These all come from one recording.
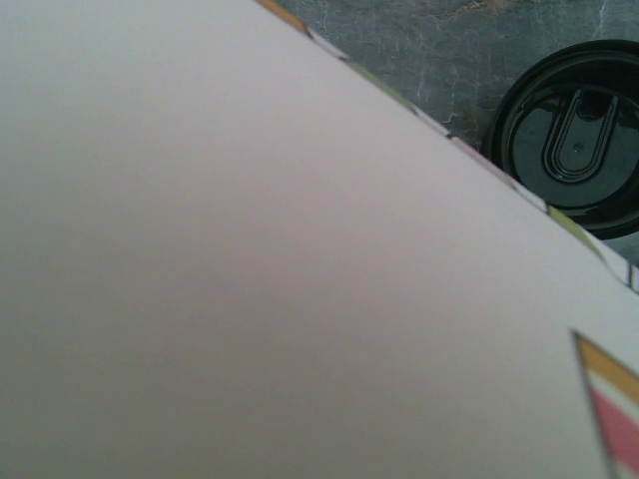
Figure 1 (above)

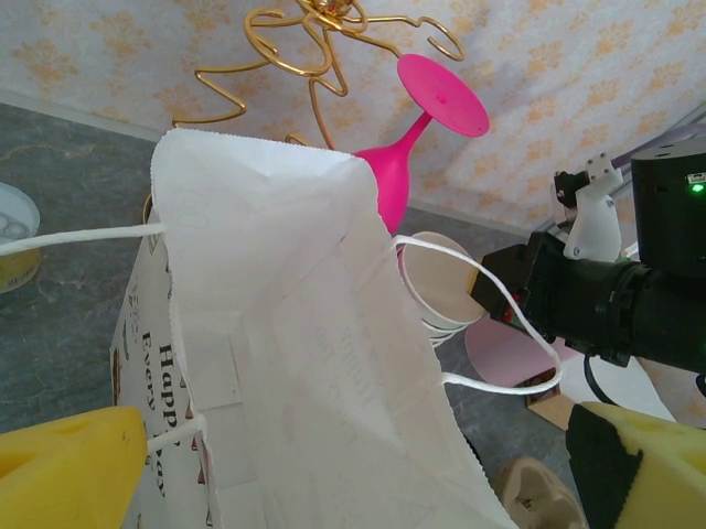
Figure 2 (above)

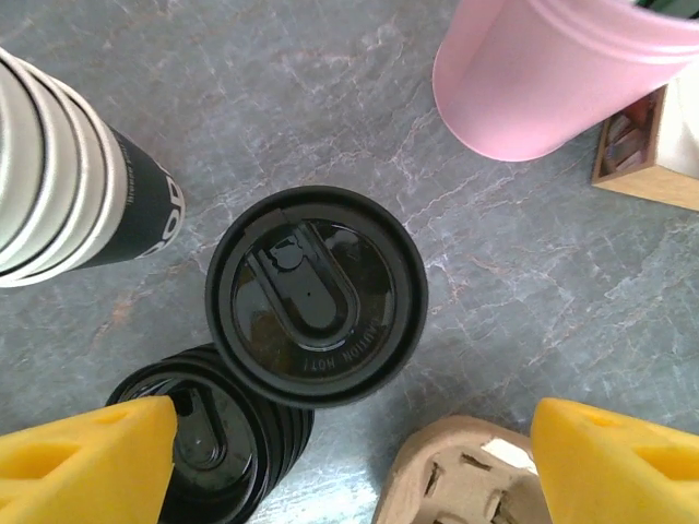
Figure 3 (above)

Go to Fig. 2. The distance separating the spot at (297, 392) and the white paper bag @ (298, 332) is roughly 5 centimeters.
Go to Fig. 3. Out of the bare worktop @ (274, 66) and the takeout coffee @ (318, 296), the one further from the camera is the bare worktop.
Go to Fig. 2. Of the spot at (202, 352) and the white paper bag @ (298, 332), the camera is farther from the spot at (202, 352).
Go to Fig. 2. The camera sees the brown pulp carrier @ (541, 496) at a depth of 48 centimeters.
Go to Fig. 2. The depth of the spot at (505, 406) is 60 centimeters.
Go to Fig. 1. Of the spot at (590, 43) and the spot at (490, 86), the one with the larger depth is the spot at (490, 86).
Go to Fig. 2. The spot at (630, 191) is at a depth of 82 centimeters.
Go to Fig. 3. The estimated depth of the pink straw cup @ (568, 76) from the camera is 17 centimeters.
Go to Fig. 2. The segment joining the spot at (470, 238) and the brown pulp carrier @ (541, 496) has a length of 44 centimeters.
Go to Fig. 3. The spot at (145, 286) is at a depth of 28 centimeters.
